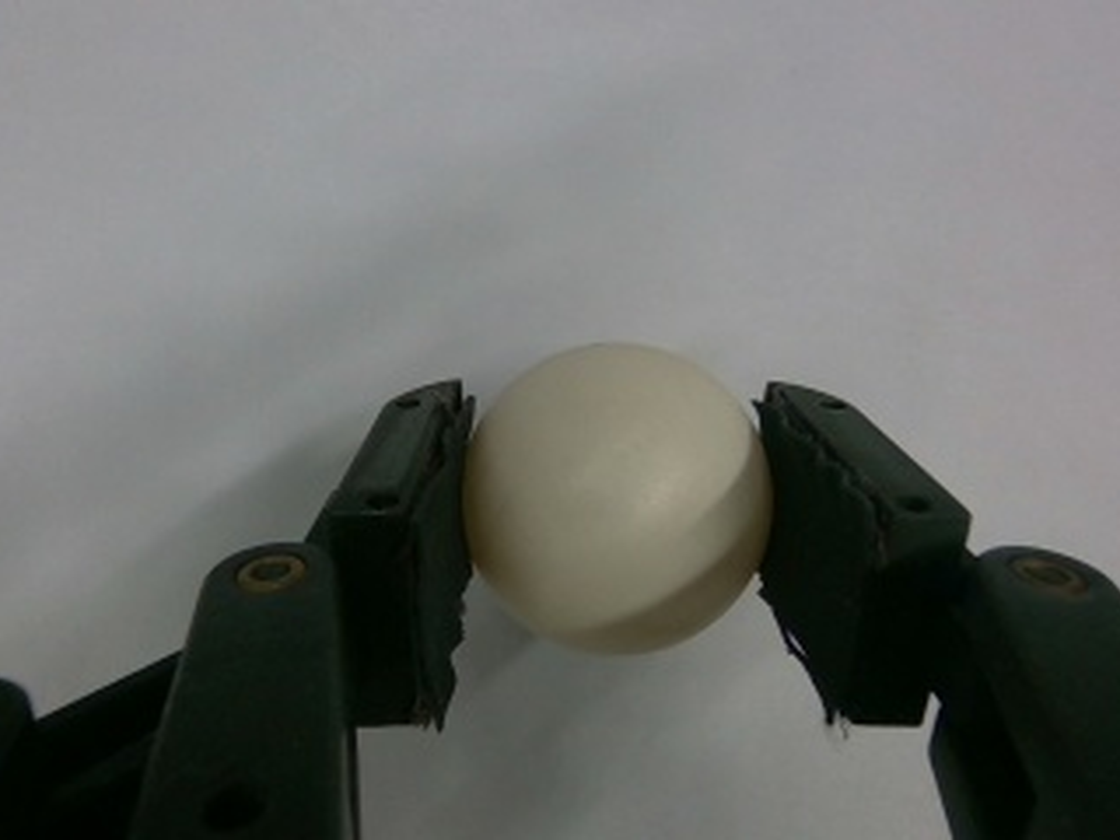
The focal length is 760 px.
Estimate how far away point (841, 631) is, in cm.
6.8
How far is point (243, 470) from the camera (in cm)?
13.9
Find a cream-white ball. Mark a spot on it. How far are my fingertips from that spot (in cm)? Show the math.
Where the fingertips would meet: at (607, 470), depth ≈ 11.4 cm
Cream-white ball: at (617, 495), depth ≈ 7.5 cm
Forward = object depth - fingertip depth = 7.5 - 11.4 = -3.9 cm
Right of the fingertips ≈ -0.2 cm
Down from the fingertips ≈ 0.0 cm
Total distance = √(forward² + right² + down²) = √((-3.9)² + (-0.2)² + 0.0²) = 3.9 cm
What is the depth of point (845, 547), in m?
0.068
